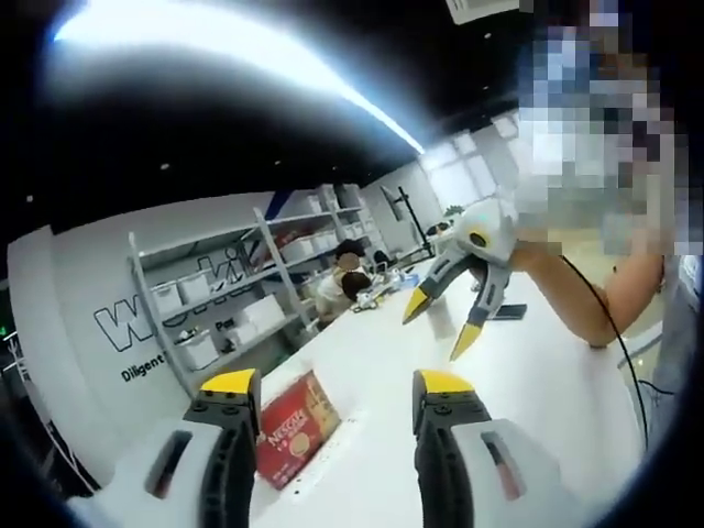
the point at (x=206, y=261) distance from viewpoint: 2.46 meters
the point at (x=375, y=147) → the point at (x=311, y=103) length: 2.19 meters
sensor-to-point at (x=341, y=173) distance: 4.49 meters
Distance (the point at (x=341, y=173), the point at (x=415, y=113)): 1.97 meters
distance from the point at (x=427, y=245) to the point at (x=215, y=205): 2.74 meters
depth reading for the point at (x=415, y=113): 3.02 meters
